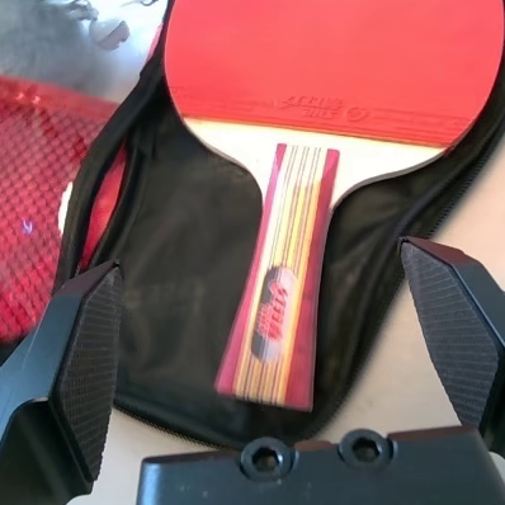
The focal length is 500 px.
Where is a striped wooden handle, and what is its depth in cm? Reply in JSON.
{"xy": [267, 366], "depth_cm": 17.6}
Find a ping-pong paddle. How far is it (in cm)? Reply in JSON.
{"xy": [331, 60], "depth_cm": 21.5}
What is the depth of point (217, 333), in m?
0.198
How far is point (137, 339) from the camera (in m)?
0.207
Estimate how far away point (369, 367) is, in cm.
18.8
